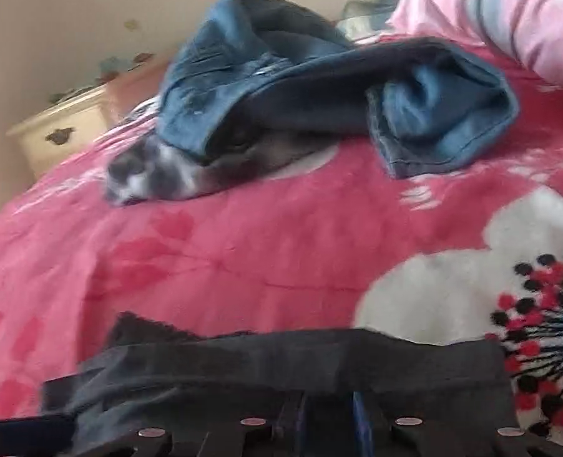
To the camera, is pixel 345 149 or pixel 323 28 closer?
pixel 345 149

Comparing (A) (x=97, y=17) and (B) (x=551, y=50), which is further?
(A) (x=97, y=17)

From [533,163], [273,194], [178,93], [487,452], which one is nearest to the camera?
[487,452]

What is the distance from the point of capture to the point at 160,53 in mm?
1395

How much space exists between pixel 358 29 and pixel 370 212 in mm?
633

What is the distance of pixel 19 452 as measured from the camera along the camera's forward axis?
170 mm

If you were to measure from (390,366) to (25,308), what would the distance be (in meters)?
0.342

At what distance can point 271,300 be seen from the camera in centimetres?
25.4

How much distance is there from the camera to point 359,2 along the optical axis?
840 mm

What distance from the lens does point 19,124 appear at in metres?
1.305

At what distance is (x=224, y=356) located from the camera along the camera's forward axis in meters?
0.159

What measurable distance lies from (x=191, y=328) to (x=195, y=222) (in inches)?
5.48

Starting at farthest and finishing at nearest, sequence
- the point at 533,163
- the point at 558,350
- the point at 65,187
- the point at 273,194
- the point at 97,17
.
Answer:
the point at 97,17 → the point at 65,187 → the point at 273,194 → the point at 533,163 → the point at 558,350

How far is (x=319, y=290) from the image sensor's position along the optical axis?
0.252 metres

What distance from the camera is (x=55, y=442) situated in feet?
0.555

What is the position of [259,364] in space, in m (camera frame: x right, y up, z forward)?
(-0.008, -0.046, 0.153)

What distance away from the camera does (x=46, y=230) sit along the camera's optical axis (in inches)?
19.51

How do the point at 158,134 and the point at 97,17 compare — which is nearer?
the point at 158,134

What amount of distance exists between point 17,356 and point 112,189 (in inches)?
9.14

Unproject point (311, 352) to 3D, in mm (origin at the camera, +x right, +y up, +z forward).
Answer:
(10, -41, 151)

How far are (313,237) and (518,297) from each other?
13.8 cm

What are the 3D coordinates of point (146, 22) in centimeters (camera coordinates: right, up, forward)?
(-45.4, 68.7, 139.1)

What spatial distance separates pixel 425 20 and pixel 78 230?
0.565 meters
